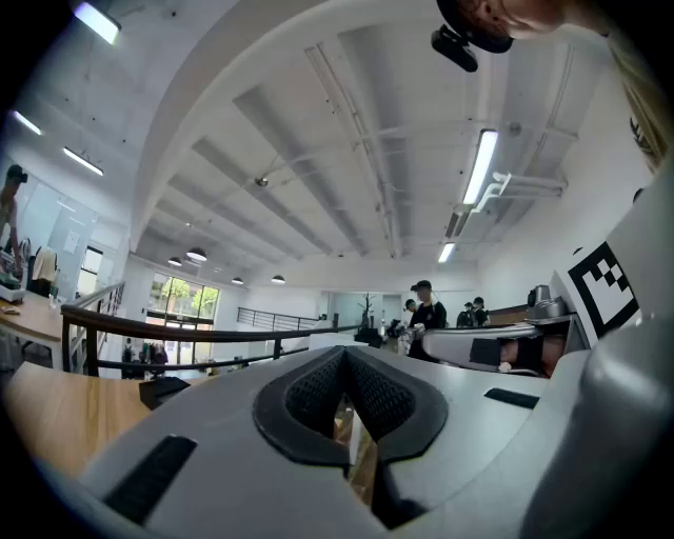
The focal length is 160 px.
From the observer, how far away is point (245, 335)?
3.500 feet

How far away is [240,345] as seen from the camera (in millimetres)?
5434

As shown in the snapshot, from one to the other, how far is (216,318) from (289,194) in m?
5.834

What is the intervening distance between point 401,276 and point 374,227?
7.412 ft

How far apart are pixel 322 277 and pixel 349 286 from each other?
3.952ft

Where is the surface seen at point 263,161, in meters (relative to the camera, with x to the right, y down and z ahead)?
(-1.491, -2.088, 2.565)

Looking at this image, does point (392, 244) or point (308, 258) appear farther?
point (308, 258)

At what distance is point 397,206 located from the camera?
327.3 cm

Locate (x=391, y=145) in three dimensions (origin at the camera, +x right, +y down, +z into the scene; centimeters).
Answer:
(73.3, -180.3, 192.5)

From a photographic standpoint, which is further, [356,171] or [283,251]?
[283,251]

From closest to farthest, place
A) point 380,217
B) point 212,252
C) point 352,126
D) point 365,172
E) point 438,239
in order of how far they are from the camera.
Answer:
point 352,126 → point 365,172 → point 380,217 → point 438,239 → point 212,252

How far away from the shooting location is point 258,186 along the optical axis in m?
3.255

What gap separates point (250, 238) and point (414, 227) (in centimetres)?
547.1

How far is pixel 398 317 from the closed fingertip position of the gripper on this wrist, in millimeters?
6357

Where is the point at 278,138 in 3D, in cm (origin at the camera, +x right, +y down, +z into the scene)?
(-99.0, -208.3, 201.7)

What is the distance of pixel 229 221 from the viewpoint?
4279mm

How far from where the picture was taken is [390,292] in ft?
18.701

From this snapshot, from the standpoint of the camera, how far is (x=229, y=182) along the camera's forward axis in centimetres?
298.8

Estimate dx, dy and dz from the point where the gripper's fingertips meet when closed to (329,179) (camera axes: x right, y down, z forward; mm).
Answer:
(-247, -1872, 2859)

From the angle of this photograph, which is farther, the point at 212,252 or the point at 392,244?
the point at 212,252

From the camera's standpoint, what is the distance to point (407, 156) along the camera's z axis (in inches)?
80.84

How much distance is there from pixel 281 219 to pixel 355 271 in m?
3.421

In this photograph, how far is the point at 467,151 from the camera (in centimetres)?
165.9

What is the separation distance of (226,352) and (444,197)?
829.6cm

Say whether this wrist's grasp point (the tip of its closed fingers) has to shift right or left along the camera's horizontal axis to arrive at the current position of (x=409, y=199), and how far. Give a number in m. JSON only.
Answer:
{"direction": "right", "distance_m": 1.398}

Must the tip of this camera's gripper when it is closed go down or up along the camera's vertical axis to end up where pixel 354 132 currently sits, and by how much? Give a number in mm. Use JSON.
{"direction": "up", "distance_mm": 1908}

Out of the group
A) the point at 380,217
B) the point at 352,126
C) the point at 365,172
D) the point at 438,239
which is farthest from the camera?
the point at 438,239
